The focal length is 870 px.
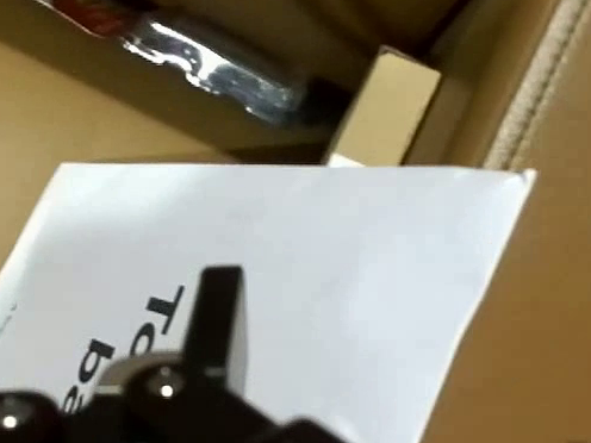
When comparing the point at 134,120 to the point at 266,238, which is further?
the point at 134,120

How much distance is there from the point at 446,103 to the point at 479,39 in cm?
2.5

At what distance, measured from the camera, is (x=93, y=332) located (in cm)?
32.3

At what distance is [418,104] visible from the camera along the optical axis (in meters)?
0.343

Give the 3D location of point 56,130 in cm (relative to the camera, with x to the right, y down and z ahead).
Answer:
(-12.8, -4.9, 47.2)

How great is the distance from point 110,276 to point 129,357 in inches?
2.31

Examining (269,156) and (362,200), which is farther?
(269,156)

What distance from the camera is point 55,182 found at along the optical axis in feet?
1.428

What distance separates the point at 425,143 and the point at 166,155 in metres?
0.207

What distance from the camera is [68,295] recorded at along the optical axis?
0.356 meters

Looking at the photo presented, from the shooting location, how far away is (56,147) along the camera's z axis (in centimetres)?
47.2

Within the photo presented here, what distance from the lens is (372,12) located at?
40.1cm

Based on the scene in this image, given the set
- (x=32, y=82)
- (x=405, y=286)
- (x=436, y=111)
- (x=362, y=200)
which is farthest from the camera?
(x=32, y=82)

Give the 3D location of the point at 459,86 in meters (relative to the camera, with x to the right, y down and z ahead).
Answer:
(0.056, -0.046, 0.297)

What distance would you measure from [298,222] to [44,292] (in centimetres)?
17.2

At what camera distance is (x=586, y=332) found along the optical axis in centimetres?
23.1

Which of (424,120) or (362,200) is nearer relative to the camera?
(362,200)

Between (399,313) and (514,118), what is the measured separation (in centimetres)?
7.0

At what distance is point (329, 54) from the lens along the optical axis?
46.0 cm

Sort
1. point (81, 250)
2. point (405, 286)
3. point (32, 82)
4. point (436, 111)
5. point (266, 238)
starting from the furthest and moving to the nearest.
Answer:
1. point (32, 82)
2. point (81, 250)
3. point (436, 111)
4. point (266, 238)
5. point (405, 286)

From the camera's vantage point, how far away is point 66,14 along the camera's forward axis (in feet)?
1.602

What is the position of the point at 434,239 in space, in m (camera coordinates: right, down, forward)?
(0.034, 0.004, 0.212)

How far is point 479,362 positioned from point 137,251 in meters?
0.143
